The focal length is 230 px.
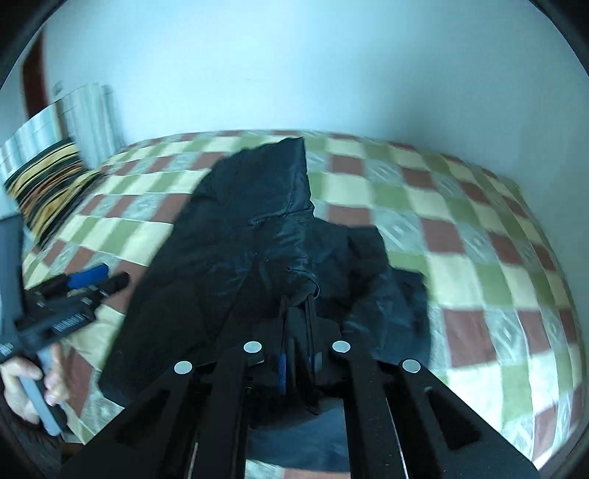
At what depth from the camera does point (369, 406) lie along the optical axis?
1.77 inches

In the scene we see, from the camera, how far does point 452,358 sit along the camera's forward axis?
226mm

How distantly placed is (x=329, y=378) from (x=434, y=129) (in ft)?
2.761

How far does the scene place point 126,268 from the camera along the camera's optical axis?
13.09 inches

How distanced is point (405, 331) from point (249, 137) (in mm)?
696

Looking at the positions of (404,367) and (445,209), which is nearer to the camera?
(404,367)

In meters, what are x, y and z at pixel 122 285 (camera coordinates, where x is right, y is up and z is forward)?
(-0.303, -0.066, 0.299)

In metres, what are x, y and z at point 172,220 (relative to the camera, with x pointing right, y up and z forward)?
(-0.259, 0.055, 0.416)

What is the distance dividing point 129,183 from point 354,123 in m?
0.769

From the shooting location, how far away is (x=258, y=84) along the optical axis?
62.2 cm

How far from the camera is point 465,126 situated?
0.552 m

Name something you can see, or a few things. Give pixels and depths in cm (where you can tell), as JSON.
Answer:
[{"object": "striped pillow", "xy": [48, 177]}, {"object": "black hooded puffer jacket", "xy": [265, 236]}, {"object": "striped headboard", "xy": [74, 114]}, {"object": "checked bedspread", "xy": [460, 236], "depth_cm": 37.9}]

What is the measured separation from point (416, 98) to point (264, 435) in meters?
0.880

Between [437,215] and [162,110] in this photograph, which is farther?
[162,110]

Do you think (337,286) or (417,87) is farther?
(417,87)

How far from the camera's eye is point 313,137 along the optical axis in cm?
65.6

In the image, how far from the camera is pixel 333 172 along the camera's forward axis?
52.0cm

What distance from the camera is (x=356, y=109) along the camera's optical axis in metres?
0.633
